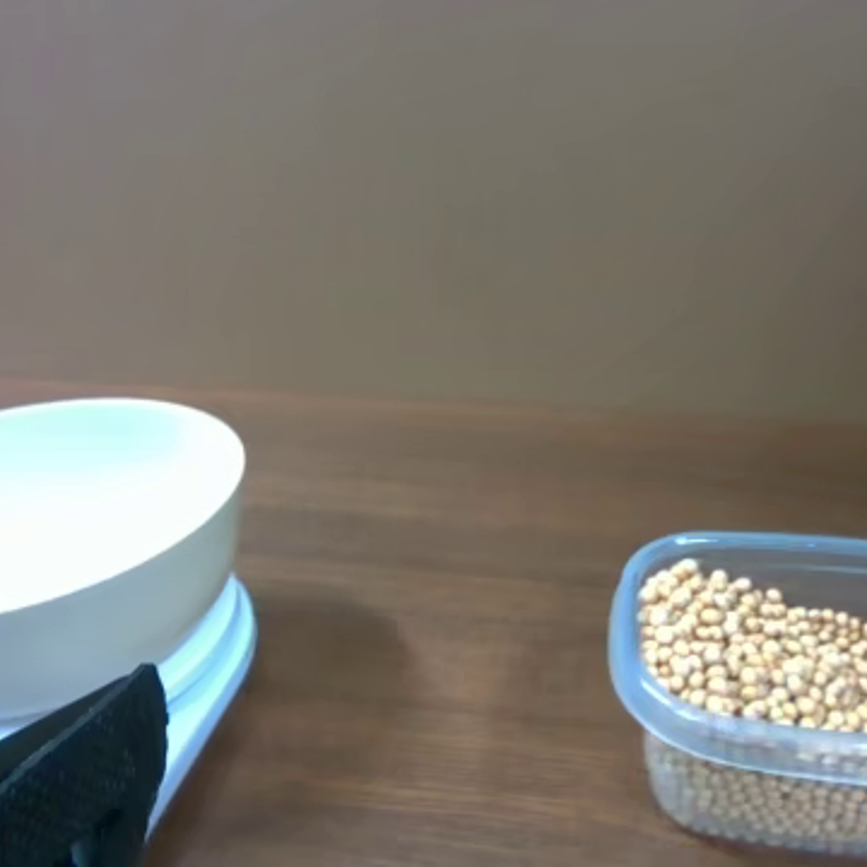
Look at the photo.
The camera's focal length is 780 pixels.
With x growing to the right, is centre_x minus the white bowl @ (8, 550)'s x less than zero? -> no
Looking at a transparency of this image from its reverse side, is the white bowl @ (8, 550) to the right or left? -> right
